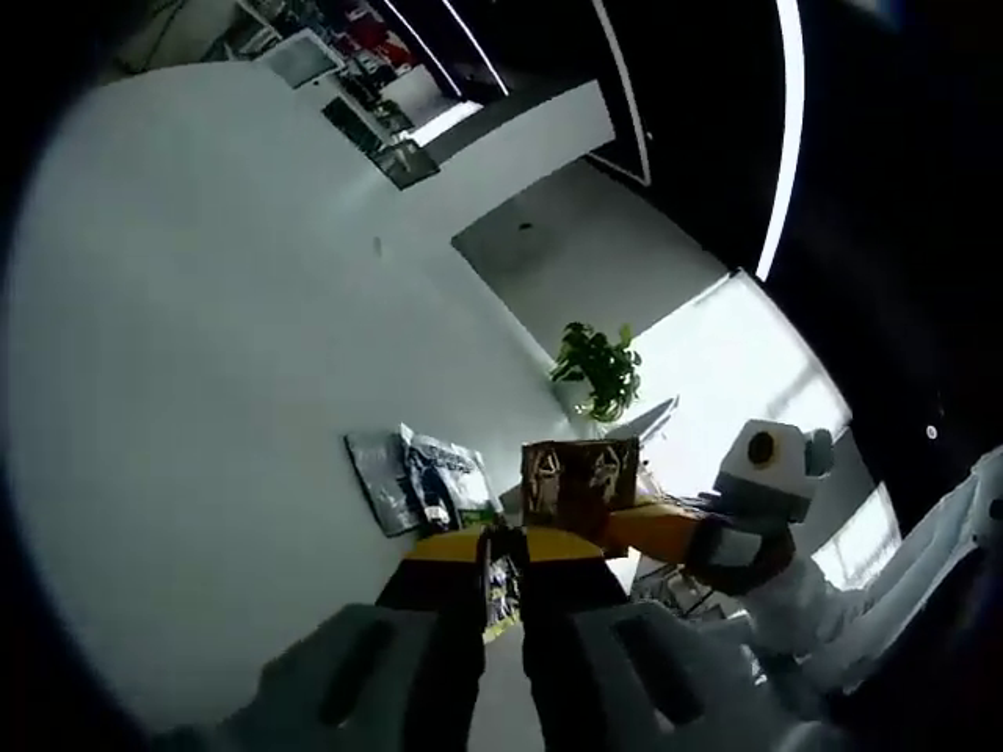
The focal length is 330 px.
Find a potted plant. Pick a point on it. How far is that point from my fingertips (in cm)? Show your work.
Where the fingertips would meet: at (500, 504), depth ~ 12.4 cm
Potted plant: at (597, 364), depth ~ 111.0 cm
Ahead = object depth - fingertip depth = 111.0 - 12.4 = 98.6 cm
Right of the fingertips ~ 31.5 cm
Down from the fingertips ~ -9.2 cm
Total distance = sqrt(ahead**2 + right**2 + down**2) = sqrt(98.6**2 + 31.5**2 + (-9.2)**2) = 103.9 cm
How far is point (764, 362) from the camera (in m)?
2.132
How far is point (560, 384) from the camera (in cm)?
114.2
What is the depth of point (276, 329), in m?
0.166
